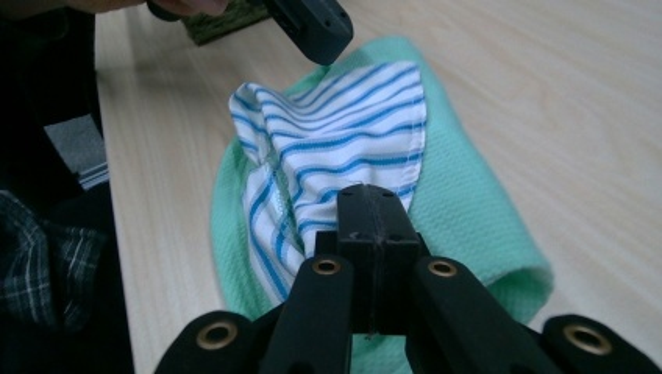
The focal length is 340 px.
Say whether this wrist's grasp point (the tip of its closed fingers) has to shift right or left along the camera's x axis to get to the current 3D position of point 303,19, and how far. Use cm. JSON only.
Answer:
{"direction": "left", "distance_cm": 2.1}

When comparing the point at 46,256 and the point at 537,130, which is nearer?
the point at 537,130

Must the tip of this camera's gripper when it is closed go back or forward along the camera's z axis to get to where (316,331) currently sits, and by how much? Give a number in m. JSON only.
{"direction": "back", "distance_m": 0.061}

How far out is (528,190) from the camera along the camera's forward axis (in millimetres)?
162

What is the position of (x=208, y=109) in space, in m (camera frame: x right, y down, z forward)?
(-0.086, -0.054, 0.239)

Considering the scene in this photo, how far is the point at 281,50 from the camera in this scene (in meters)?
0.269

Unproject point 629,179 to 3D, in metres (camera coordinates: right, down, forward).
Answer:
(0.139, -0.003, 0.156)

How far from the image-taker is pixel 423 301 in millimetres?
62

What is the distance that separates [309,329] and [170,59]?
0.991ft

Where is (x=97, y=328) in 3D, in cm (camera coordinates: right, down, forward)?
(-16.7, 10.2, 24.1)

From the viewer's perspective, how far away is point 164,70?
0.281 m

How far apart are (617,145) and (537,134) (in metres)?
0.035

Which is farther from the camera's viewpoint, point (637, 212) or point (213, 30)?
point (213, 30)

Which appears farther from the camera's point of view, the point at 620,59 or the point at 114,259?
the point at 114,259

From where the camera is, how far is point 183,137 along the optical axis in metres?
0.226

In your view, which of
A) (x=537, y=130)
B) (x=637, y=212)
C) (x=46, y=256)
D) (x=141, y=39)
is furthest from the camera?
(x=141, y=39)

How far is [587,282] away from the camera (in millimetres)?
134

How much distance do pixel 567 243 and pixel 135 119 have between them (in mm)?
276

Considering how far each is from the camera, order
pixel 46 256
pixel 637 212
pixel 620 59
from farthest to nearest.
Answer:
pixel 46 256
pixel 620 59
pixel 637 212

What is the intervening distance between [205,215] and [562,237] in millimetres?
173

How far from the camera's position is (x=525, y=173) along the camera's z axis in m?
0.167

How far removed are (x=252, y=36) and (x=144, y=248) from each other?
199 millimetres

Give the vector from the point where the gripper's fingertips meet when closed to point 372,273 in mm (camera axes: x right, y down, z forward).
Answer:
(0, 12, -39)

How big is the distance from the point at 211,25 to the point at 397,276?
28.9cm

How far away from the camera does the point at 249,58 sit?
270 mm

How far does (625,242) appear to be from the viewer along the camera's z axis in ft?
0.461

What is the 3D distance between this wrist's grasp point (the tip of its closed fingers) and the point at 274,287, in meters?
0.052
